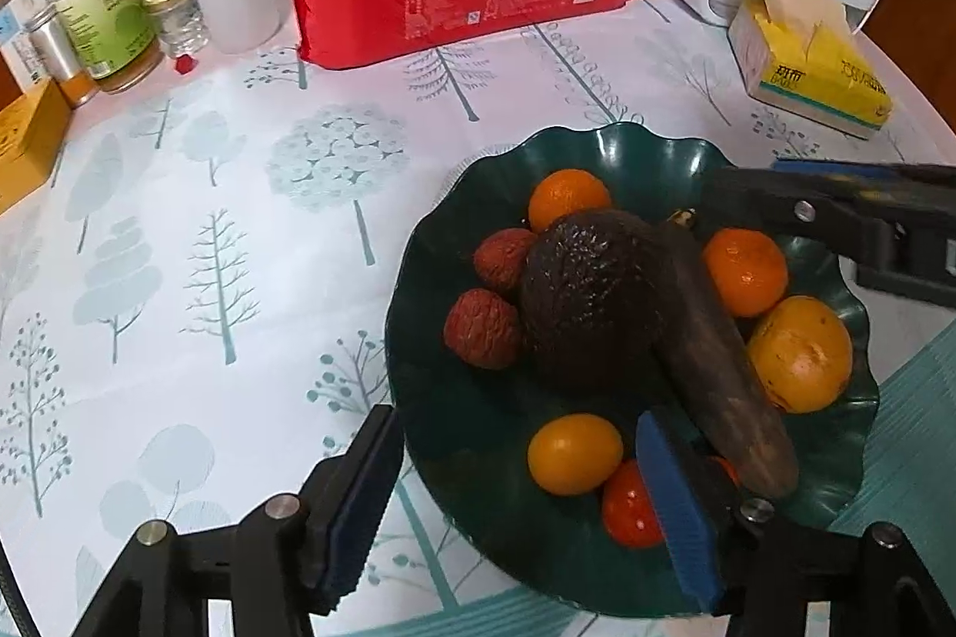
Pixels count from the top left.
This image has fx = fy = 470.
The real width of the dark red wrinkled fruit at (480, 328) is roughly 31 mm.
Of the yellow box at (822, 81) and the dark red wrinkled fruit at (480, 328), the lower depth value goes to the dark red wrinkled fruit.
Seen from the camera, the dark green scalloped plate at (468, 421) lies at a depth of 179 mm.
